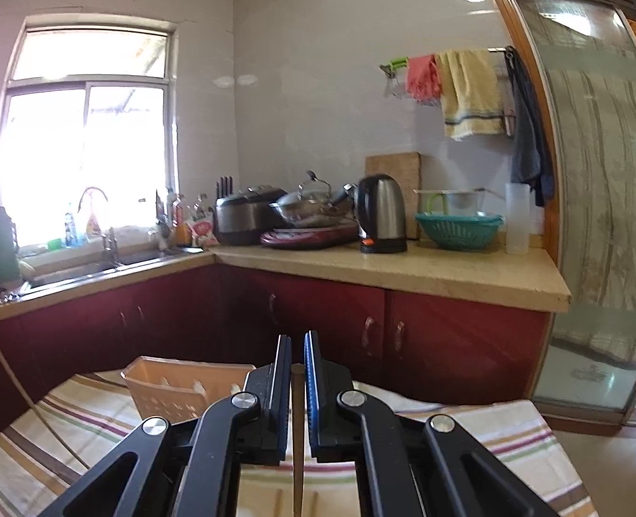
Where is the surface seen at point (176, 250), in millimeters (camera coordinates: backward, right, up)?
(-1258, -675, 41)

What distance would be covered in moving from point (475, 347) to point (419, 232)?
0.607m

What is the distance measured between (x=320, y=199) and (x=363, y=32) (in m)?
0.927

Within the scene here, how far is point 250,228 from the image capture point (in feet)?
3.876

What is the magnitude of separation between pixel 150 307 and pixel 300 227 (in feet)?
2.036

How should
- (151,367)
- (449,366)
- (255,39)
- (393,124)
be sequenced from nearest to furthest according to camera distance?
(151,367)
(449,366)
(393,124)
(255,39)

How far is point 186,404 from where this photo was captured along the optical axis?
0.292 m

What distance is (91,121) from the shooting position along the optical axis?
3.665 feet

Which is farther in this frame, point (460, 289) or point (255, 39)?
point (255, 39)

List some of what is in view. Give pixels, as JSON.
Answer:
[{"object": "glass door", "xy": [596, 214]}]

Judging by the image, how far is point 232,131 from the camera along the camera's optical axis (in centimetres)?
176.7

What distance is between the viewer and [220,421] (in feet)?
0.212

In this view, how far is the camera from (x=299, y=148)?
1476 millimetres

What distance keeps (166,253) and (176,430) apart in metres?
1.376

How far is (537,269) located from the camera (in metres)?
0.559

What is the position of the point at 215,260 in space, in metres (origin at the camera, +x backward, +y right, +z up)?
(-1.085, -0.402, -0.005)

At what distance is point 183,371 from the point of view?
0.353m

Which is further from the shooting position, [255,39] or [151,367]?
[255,39]
